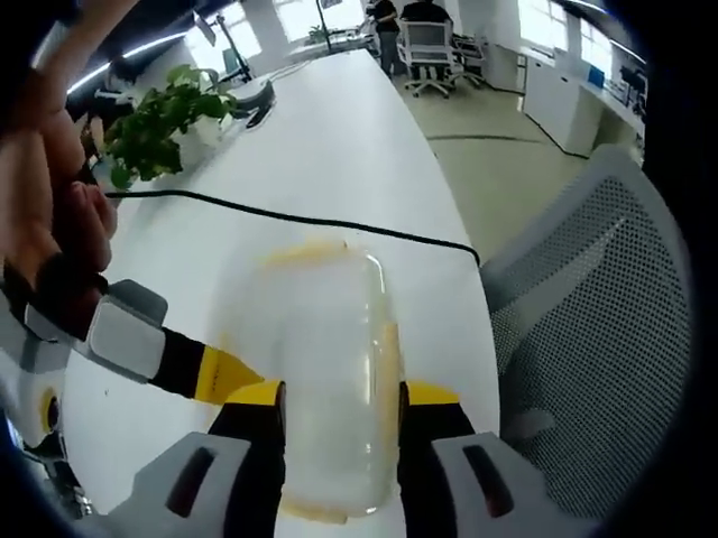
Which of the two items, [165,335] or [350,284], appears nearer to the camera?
[165,335]

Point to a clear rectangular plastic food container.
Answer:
(325, 381)

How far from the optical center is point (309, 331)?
0.698 ft

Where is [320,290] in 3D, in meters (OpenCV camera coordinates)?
(-0.030, 0.019, 0.231)

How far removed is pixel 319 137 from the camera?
389 mm

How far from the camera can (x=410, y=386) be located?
0.098 m

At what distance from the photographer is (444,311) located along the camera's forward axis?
0.197 m

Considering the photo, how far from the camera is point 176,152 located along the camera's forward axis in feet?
1.352

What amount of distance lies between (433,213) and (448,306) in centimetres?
11.0

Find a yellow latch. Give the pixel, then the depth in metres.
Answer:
(387, 364), 0.185 metres

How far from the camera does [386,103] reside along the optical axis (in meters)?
0.423

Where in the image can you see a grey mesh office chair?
(595,336)

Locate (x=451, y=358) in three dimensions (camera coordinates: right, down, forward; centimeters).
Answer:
(8.3, 7.2, 17.6)

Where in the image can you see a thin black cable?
[281, 215]

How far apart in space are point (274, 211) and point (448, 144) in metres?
1.734

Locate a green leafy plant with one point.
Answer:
(157,118)

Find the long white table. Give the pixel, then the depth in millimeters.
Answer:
(337,146), 357 millimeters

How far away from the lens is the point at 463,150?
4.781ft

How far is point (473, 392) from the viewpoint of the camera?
156 mm

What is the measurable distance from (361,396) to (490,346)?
118mm

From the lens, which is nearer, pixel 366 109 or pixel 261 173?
pixel 261 173

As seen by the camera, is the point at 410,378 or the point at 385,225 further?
the point at 385,225
